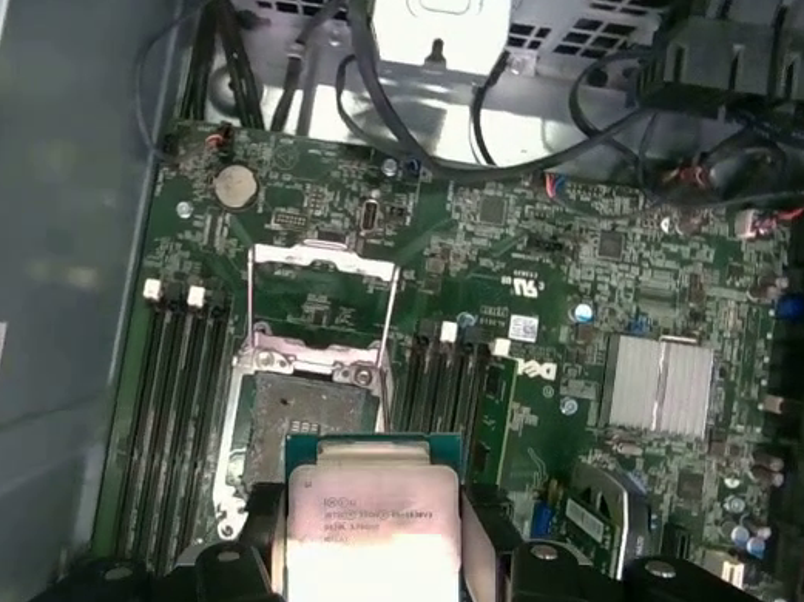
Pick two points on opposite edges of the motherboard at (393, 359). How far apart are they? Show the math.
Actual size ≈ 30.1 cm
Opposite edges: (126, 342), (763, 383)
Size in pixels = √((763 − 126)² + (383 − 342)²) = 638 px
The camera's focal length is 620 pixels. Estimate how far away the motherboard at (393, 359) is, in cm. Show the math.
Depth = focal length × actual size / size in pixels = 620 × 30.1 / 638 = 29.3 cm
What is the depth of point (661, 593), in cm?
10.0
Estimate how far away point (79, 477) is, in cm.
27.3
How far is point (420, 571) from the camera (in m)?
0.151
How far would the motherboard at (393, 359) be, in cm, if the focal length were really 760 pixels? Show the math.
Depth = focal length × actual size / size in pixels = 760 × 30.1 / 638 = 35.9 cm
